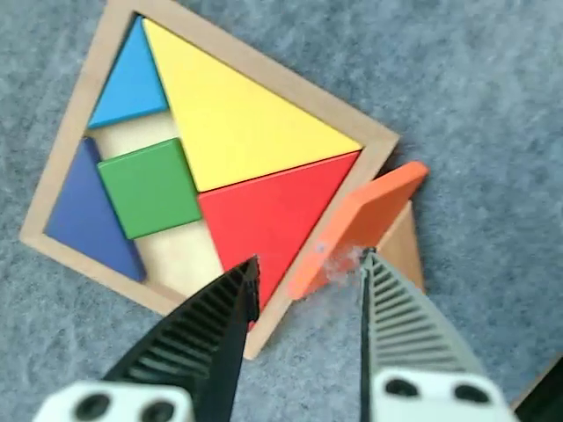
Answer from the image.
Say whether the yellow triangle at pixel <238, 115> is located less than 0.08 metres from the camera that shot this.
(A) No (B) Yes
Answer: A
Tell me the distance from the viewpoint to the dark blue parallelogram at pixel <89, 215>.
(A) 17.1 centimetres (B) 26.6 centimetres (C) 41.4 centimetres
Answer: A
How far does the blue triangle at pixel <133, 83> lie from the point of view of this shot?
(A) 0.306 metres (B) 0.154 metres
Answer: B
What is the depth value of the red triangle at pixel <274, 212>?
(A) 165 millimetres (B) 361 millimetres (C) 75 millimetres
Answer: A
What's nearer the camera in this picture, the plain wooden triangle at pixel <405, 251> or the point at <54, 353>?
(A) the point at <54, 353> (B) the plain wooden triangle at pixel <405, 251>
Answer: B
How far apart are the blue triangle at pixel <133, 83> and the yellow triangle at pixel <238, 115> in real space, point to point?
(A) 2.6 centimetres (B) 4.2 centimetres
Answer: B
